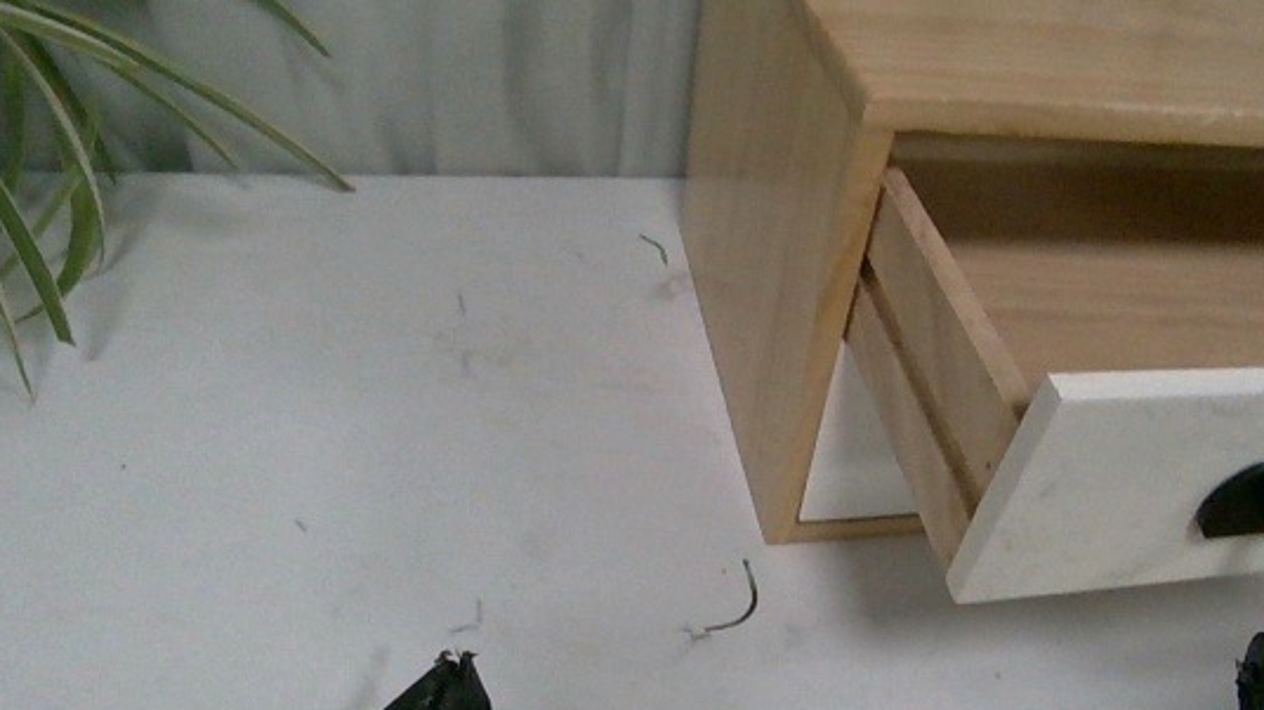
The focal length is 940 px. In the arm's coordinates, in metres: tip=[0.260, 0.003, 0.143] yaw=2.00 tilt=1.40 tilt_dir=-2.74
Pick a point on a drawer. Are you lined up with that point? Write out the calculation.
Drawer: pixel (1222, 470)
Spot straight below the gripper: below the image
Error right in the image ≈ 0.121 m
Error up in the image ≈ 0.112 m
Image right, in the arm's axes = (cos(yaw), sin(yaw)) = (cos(2.00), sin(2.00)) = (-0.416, 0.909)
Image up, in the arm's axes = (-sin(yaw), cos(yaw)) = (-0.909, -0.416)
Move = error right · image right + error up · image up = 0.121 · (-0.416, 0.909) + 0.112 · (-0.909, -0.416) = (-0.152, 0.063) m
Goal = tip + move = (0.260, 0.003) + (-0.152, 0.063) = (0.108, 0.066) m
Length of the move = √((-0.152)² + 0.063²) = 0.165 m
Lined up (within 0.02 m)? 0.165 ≥ 0.02, so no
